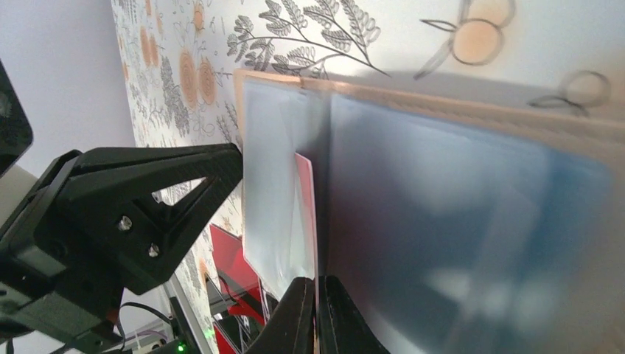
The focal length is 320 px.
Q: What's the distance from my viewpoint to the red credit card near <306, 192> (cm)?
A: 11.9 cm.
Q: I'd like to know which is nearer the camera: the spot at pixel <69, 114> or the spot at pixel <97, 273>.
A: The spot at pixel <97, 273>.
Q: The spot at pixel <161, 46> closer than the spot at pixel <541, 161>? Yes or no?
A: No.
